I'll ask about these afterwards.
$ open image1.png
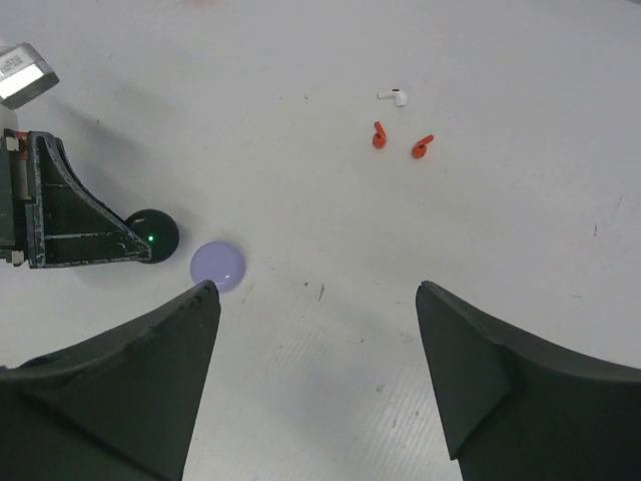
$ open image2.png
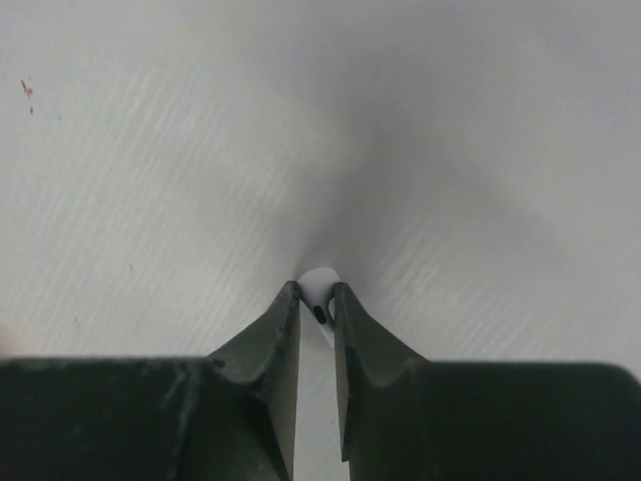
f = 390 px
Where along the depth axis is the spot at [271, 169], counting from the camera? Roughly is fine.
14 cm.
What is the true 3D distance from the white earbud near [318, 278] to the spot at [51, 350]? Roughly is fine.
12 cm.
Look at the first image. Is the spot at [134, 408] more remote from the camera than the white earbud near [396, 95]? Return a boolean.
False
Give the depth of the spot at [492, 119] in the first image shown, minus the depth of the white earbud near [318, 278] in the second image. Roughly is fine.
26 cm.
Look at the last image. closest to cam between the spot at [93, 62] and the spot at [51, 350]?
The spot at [93, 62].
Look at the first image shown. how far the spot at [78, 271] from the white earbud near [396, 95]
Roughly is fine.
37 cm.
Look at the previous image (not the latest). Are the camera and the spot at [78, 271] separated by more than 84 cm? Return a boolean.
False
